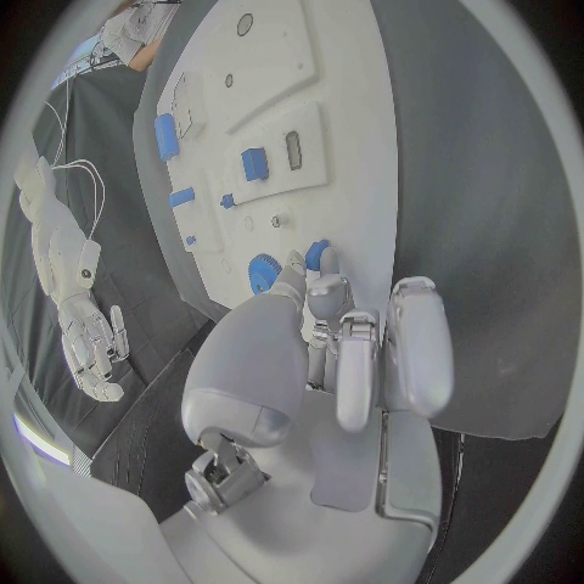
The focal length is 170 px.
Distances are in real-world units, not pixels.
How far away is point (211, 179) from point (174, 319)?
4.265 ft

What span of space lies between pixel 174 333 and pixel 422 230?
5.105 ft

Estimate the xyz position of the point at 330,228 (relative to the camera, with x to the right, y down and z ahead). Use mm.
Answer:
(32, -47, 143)

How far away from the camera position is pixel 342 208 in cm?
12.8

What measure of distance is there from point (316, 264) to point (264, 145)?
10.0 centimetres

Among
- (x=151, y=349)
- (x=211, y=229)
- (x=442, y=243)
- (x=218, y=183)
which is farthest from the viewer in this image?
(x=151, y=349)

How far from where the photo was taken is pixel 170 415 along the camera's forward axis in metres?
0.648

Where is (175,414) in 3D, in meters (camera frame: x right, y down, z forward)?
(-0.635, 0.516, 0.652)

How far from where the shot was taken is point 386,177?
3.80 inches

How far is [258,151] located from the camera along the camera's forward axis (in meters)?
0.124

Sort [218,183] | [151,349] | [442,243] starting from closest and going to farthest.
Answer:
[442,243], [218,183], [151,349]

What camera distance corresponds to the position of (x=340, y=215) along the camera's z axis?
0.434 ft

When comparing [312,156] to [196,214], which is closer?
[312,156]

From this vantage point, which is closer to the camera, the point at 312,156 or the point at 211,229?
the point at 312,156

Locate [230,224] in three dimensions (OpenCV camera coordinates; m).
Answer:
(-0.092, -0.079, 0.218)

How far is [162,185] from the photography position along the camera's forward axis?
1.024 feet

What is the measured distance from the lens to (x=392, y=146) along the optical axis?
0.276ft

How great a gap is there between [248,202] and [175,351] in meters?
1.349

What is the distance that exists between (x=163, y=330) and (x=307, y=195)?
1442 mm

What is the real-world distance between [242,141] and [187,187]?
0.147 m

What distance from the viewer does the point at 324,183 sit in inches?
4.60

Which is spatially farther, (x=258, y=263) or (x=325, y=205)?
(x=258, y=263)

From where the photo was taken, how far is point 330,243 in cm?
15.1
